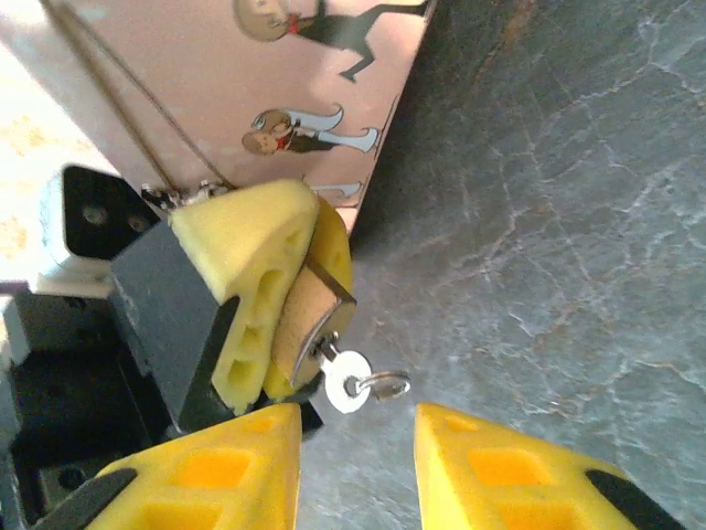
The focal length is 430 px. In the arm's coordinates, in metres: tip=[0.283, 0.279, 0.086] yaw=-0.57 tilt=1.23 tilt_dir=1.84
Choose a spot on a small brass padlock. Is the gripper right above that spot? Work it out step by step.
Small brass padlock: at (300, 327)
Spot straight below the gripper: (580, 407)
Gap right in the image ≈ -0.024 m
Gap up in the image ≈ 0.023 m
Image right, in the arm's axes = (cos(yaw), sin(yaw)) = (cos(-0.57), sin(-0.57)) = (0.842, -0.540)
Image up, in the arm's axes = (-sin(yaw), cos(yaw)) = (0.540, 0.842)
Move = gap right * image right + gap up * image up = -0.024 * (0.842, -0.540) + 0.023 * (0.540, 0.842) = (-0.008, 0.032) m
Target = tip + move = (0.283, 0.279) + (-0.008, 0.032) = (0.275, 0.311) m
Length of the move = sqrt((-0.008)^2 + 0.032^2) = 0.033 m
Lined up (within 0.02 m)? 0.033 >= 0.02, so no
